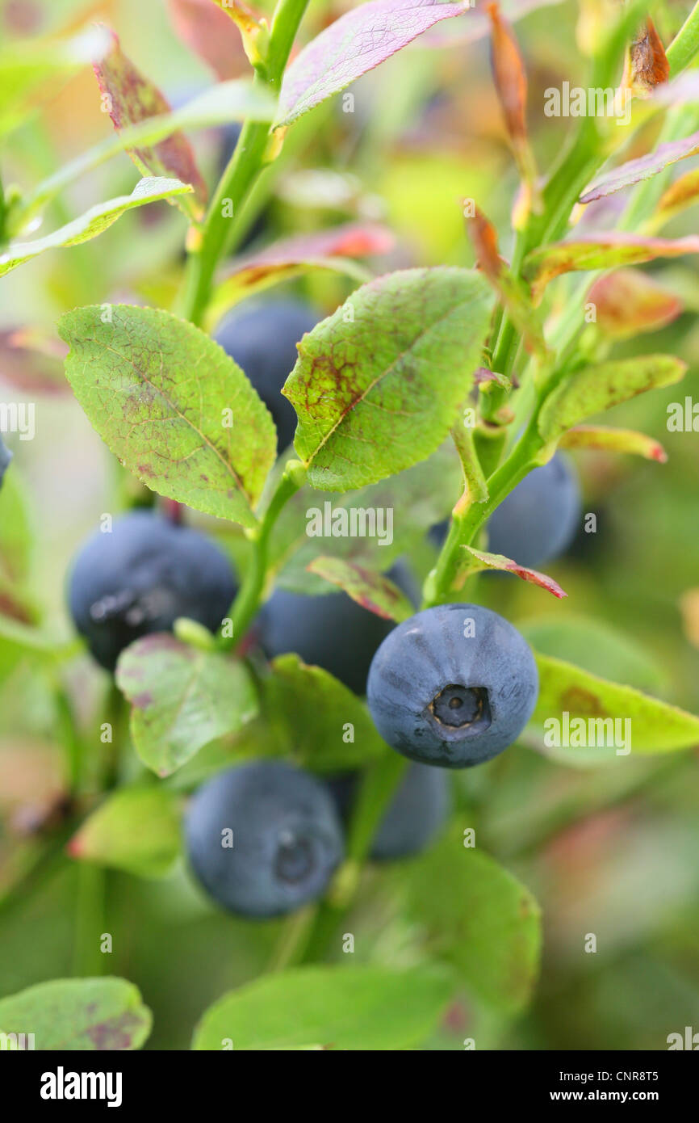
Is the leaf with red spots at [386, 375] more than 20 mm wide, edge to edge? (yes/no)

no

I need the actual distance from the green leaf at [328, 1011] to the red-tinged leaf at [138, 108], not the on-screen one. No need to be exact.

49 mm

